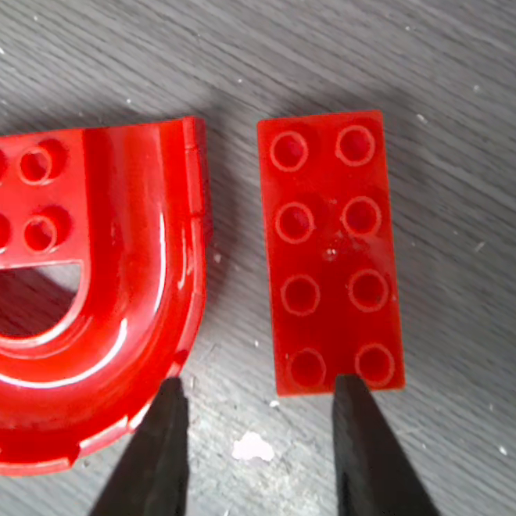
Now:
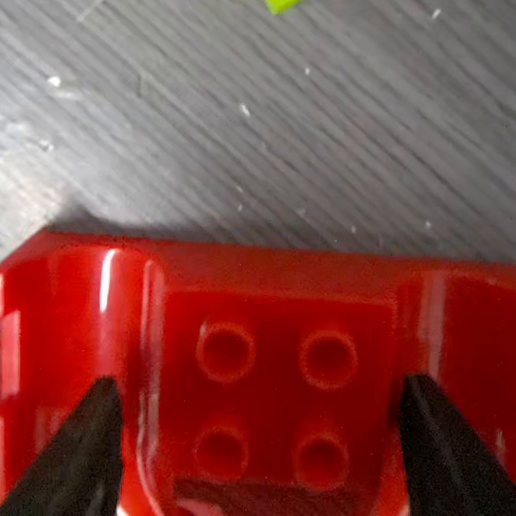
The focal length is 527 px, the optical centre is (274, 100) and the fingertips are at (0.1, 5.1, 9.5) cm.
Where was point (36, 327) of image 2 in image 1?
out of view
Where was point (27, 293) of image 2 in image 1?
out of view
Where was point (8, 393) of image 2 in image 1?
out of view
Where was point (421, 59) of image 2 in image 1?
out of view
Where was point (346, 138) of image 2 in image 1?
[66, 55]
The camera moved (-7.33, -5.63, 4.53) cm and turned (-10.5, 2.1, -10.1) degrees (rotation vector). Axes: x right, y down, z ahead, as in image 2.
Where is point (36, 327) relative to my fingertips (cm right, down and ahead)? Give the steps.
Same point in image 1: out of view, so can't triangulate
Depth by eye: about 9.1 cm
Right of the camera: about -4.1 cm
Down from the camera: about 3.7 cm
From the fingertips = (right, down, depth) - fingertips = (-4.1, 3.7, 9.1) - (0.1, 5.1, 9.5) = (-4.2, -1.4, -0.4) cm
Is that point where the fingertips would close? maybe
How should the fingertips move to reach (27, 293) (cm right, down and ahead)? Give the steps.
Same point in image 1: out of view, so can't triangulate
Depth by eye: about 8.9 cm
Right of the camera: about -4.2 cm
Down from the camera: about 3.0 cm
From the fingertips = (right, down, depth) - fingertips = (-4.2, 3.0, 8.9) - (0.1, 5.1, 9.5) = (-4.3, -2.1, -0.6) cm
Is that point where the fingertips would close? no
